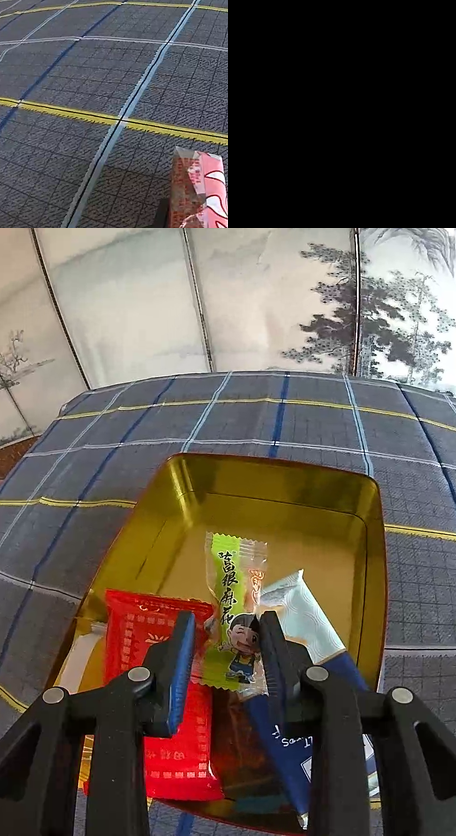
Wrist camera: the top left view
Relative to the camera, the pink-and-orange wrapped bar at x=199, y=201 sits at a depth of 9.3 centimeters.
Of the two, the spot at pixel x=89, y=79 and the spot at pixel x=26, y=8, the farther is the spot at pixel x=26, y=8.
Looking at the spot at pixel x=99, y=117 and the spot at pixel x=200, y=126, the camera sits closer to the spot at pixel x=200, y=126.
Between the spot at pixel x=136, y=74 and the spot at pixel x=103, y=225, the object deeper in the scene is the spot at pixel x=136, y=74.
Measured from the camera, the spot at pixel x=35, y=41 is 31.8 centimeters away.
Measured point to point, the pink-and-orange wrapped bar at x=199, y=201 and the spot at pixel x=200, y=126 are 7.5 centimeters apart.
